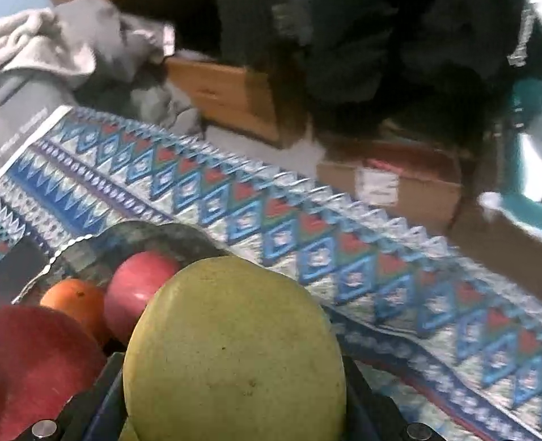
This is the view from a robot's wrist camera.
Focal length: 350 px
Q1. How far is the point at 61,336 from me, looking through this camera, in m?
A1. Roughly 0.104 meters from the viewpoint.

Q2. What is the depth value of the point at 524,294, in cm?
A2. I'd say 21.9 centimeters.

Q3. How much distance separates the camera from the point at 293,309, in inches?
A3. I'd estimate 3.6 inches.

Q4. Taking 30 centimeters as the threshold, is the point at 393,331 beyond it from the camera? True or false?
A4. False

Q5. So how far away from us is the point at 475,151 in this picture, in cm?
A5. 54.4 centimeters.

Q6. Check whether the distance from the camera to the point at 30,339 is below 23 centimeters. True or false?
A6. True

